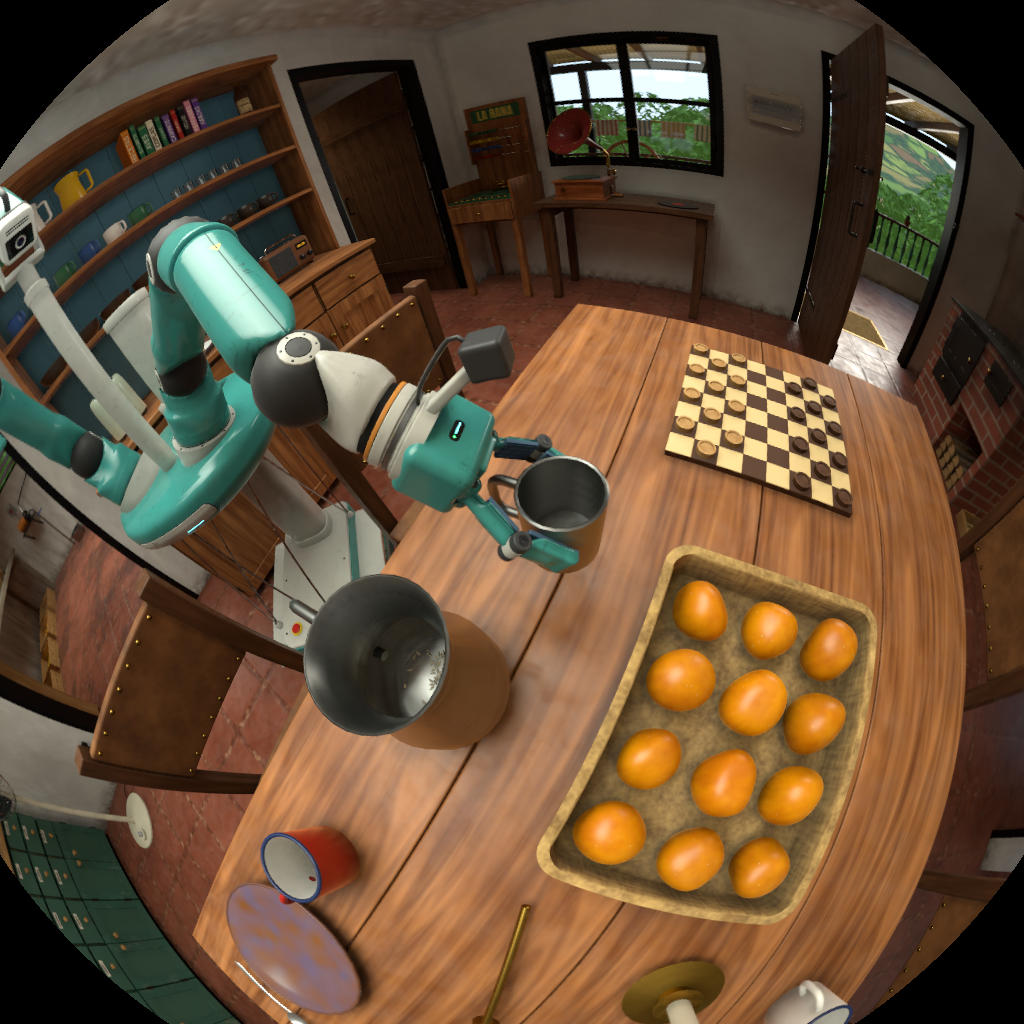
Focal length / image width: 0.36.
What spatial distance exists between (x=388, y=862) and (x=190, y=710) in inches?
18.54

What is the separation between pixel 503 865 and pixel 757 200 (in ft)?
9.891

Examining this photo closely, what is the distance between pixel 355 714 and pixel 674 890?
32.7 centimetres

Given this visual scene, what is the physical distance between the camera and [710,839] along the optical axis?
7.45 inches

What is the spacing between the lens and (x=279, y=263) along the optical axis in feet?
3.780

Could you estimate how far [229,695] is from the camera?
112.4cm

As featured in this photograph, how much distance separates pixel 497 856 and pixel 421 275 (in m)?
3.532

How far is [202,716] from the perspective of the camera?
0.440m

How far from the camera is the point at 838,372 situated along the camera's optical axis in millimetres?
530

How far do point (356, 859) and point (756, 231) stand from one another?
3125 millimetres

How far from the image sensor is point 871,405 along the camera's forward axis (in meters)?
0.470

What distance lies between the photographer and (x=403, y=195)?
2064mm

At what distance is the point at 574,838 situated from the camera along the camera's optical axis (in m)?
0.225

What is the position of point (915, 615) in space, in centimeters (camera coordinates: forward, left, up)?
(27.1, -54.3, -13.9)

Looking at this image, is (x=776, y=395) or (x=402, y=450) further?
(x=776, y=395)

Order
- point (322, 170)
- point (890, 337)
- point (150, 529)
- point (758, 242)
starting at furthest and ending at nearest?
1. point (890, 337)
2. point (758, 242)
3. point (322, 170)
4. point (150, 529)

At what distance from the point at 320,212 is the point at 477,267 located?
1.750m

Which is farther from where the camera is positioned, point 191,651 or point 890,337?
point 890,337

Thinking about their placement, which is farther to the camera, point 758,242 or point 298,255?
point 758,242

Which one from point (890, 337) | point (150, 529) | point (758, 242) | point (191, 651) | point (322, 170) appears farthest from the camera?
point (890, 337)

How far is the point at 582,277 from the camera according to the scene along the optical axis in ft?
8.342

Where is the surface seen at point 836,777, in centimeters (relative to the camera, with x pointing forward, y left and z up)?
(18.7, -30.6, -25.0)

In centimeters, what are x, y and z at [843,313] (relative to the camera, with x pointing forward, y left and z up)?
(104.8, -153.1, 91.7)
